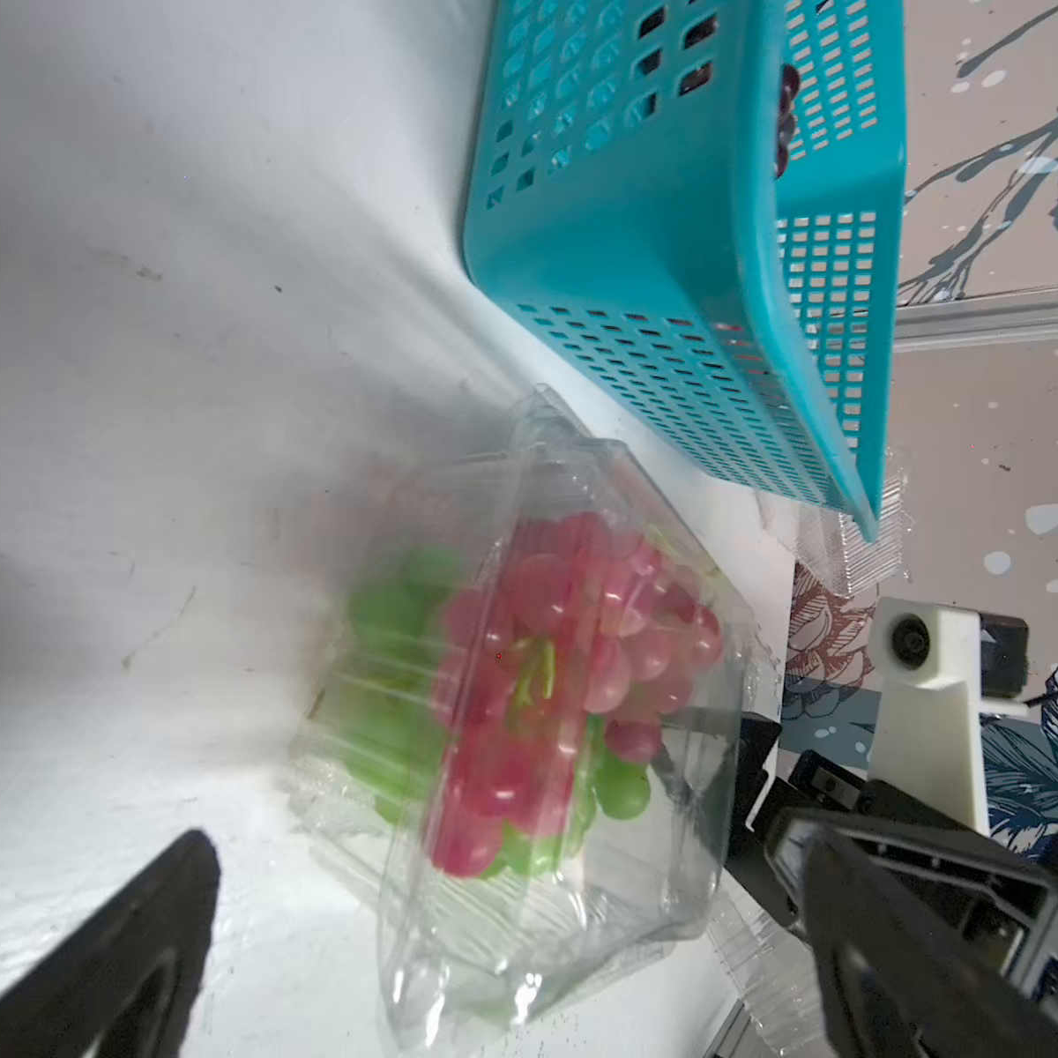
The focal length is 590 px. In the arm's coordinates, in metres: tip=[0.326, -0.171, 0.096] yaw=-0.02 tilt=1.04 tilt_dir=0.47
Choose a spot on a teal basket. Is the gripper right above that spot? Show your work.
Teal basket: at (705, 280)
Where the gripper would land: (220, 736)
Error right in the picture ~ 0.065 m
Error up in the picture ~ 0.099 m
Picture right, in the arm's axes = (cos(yaw), sin(yaw)) = (cos(-0.02), sin(-0.02)) = (1.000, -0.020)
Picture up, in the arm's axes = (-sin(yaw), cos(yaw)) = (0.020, 1.000)
Move = error right * picture right + error up * picture up = 0.065 * (1.000, -0.020) + 0.099 * (0.020, 1.000) = (0.067, 0.098) m
Goal = tip + move = (0.326, -0.171) + (0.067, 0.098) = (0.393, -0.073) m
Distance to move = sqrt(0.067**2 + 0.098**2) = 0.119 m
Lined up (within 0.02 m)? 0.119 >= 0.02, so no
